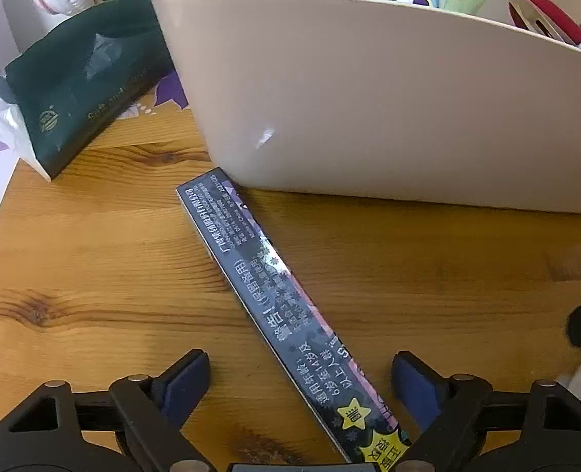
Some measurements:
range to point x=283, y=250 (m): 0.173
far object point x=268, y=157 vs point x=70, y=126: point x=70, y=126
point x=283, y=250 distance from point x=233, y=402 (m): 0.069
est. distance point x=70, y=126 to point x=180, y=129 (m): 0.068
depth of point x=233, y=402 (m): 0.143
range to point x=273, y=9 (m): 0.089
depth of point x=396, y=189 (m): 0.168
